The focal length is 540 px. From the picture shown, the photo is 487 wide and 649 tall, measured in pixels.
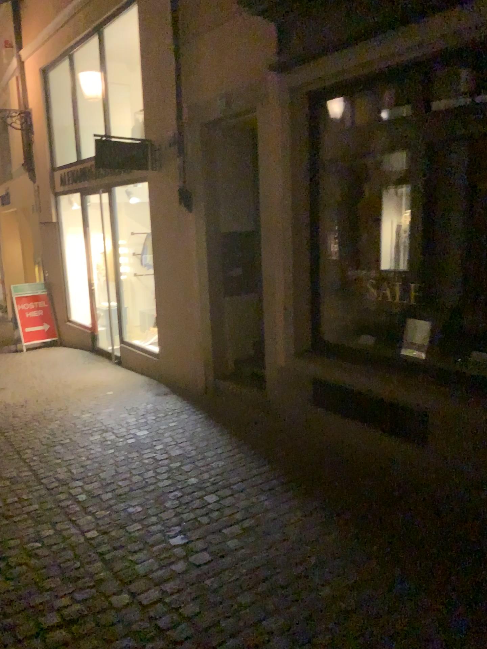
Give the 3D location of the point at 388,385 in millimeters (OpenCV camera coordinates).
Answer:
(1004, 469, 3719)

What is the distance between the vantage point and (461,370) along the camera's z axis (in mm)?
3699

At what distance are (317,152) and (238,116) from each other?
0.86 m

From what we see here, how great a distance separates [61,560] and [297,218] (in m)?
2.90

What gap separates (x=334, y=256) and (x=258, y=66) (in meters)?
1.67

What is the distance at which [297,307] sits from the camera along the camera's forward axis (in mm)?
4473

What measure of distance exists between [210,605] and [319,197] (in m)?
3.25

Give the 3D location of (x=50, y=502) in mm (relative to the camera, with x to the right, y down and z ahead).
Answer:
(-1253, 1207, 3527)

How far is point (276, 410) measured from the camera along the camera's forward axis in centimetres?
487

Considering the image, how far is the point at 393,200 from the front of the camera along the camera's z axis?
4.09m

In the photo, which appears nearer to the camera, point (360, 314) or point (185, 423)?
point (360, 314)

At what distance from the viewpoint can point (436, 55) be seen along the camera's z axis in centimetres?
327

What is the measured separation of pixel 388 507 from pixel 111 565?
156 cm

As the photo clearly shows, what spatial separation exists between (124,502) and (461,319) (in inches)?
103

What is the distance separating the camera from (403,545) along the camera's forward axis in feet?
8.90

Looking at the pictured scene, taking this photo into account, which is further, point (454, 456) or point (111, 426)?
point (111, 426)

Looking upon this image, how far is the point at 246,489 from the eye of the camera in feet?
11.5

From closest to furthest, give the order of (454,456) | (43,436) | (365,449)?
(454,456), (365,449), (43,436)

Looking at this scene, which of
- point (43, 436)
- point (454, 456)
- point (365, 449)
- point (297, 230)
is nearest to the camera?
point (454, 456)

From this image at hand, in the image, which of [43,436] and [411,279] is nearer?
[411,279]

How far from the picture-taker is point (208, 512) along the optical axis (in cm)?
324

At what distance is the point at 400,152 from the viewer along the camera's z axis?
375 cm

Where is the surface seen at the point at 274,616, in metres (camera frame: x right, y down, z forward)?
(0.13, 1.28, 2.31)
